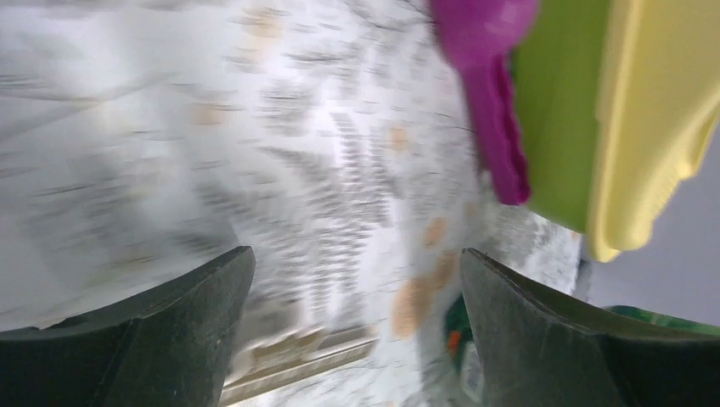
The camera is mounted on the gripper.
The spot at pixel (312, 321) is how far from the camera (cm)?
19.1 cm
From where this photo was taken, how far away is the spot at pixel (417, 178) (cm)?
22.6 cm
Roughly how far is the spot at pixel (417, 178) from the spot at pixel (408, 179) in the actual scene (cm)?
0.8 cm
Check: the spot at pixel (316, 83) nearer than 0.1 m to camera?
No
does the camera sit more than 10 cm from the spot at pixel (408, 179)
Yes
